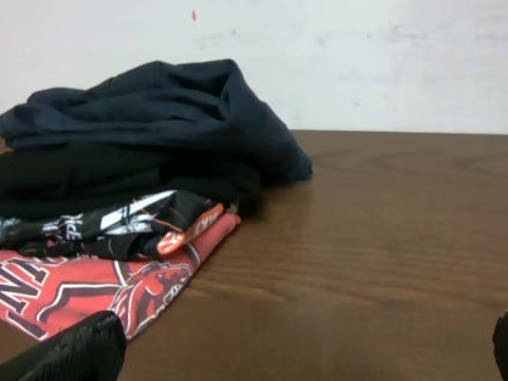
Is the navy garment at (184,106) within 0.05 m of the gripper's line of approach?
(A) No
(B) Yes
Answer: A
How far are the fingers' ends from the printed garment at (42,292)?
(A) 0.42 m
(B) 0.28 m
(C) 0.62 m
(D) 0.93 m
Answer: B
How much more must the gripper move forward for its fingers to be level with the navy garment at (184,106)?
(A) 0.37 m
(B) 0.25 m
(C) 0.12 m
(D) 0.17 m
Answer: B
